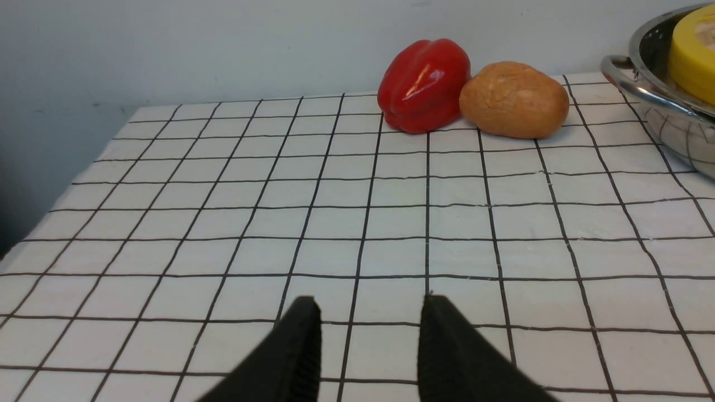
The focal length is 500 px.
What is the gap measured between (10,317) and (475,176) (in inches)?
14.19

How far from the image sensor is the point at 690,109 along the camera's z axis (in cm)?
32.8

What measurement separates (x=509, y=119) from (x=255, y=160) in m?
0.233

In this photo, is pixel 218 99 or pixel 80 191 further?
pixel 218 99

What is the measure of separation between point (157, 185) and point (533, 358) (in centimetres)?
35.2

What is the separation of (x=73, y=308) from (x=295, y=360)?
1.082 feet

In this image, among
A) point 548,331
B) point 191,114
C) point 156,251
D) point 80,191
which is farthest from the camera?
point 191,114

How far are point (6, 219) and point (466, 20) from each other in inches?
27.27

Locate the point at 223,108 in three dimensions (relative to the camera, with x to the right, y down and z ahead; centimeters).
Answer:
(-15.5, -11.2, 57.4)

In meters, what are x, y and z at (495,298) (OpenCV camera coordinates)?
(0.085, 0.057, 0.315)

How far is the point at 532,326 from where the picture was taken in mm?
296

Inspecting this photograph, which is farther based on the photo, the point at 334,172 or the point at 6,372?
the point at 334,172

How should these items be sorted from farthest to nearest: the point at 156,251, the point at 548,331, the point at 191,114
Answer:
1. the point at 191,114
2. the point at 156,251
3. the point at 548,331

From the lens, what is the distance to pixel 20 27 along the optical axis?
1.797 ft

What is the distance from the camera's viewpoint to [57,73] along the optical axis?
1.910ft

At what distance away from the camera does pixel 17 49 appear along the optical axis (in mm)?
565

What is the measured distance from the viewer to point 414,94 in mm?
452

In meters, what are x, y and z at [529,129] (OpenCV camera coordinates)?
(0.145, -0.067, 0.433)

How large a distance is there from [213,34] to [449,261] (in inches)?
14.50

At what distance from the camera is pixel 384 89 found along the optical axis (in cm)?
47.4

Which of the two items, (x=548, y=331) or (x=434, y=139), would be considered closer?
(x=548, y=331)

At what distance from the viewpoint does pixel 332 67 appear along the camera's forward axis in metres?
0.557

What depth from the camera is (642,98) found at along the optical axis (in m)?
0.358
